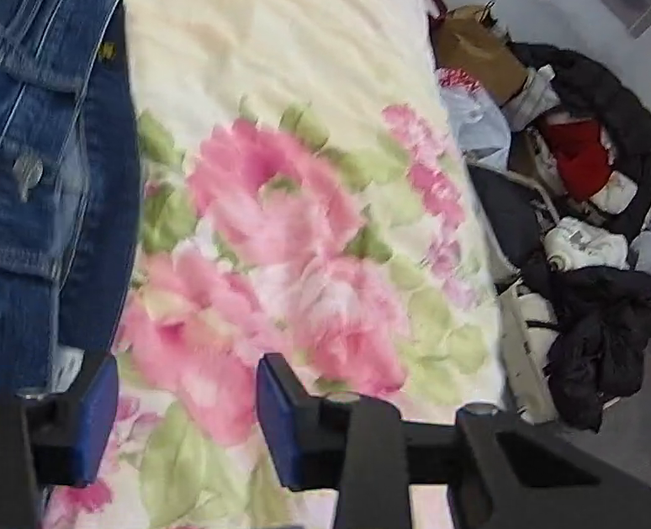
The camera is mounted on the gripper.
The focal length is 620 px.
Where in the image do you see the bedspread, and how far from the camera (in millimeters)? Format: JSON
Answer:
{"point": [283, 6], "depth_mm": 543}
